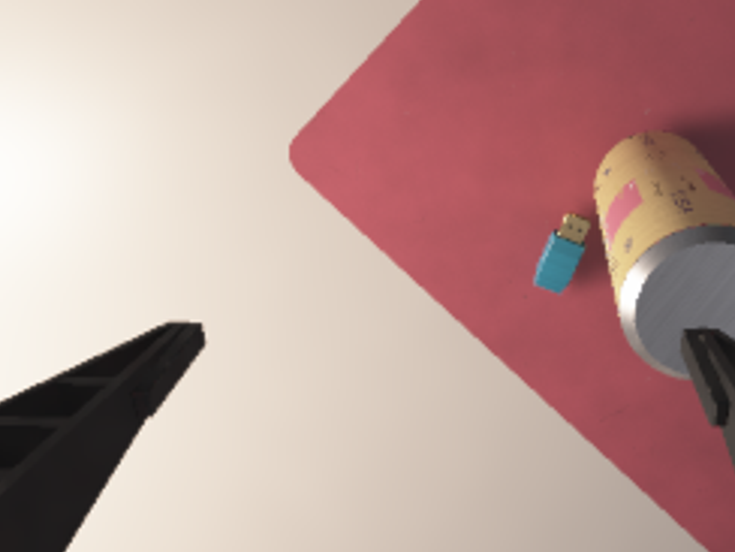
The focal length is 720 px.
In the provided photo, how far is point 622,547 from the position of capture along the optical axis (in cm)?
41.1

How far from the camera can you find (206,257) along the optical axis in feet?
1.290

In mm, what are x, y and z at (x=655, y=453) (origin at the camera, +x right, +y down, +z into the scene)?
(157, 98, 381)

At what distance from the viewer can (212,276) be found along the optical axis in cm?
39.7

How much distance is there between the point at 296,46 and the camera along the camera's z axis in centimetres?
33.7

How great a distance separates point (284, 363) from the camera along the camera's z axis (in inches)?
16.12

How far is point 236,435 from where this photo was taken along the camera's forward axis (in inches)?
17.18

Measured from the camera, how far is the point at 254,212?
1.235ft

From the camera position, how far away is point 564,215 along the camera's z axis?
33.9 cm

